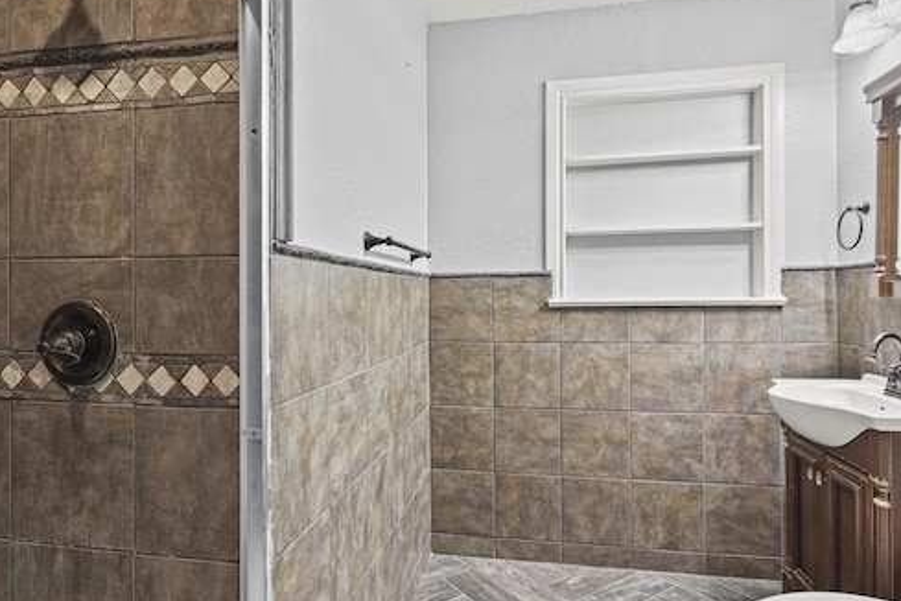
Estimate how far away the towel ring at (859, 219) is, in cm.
246.9
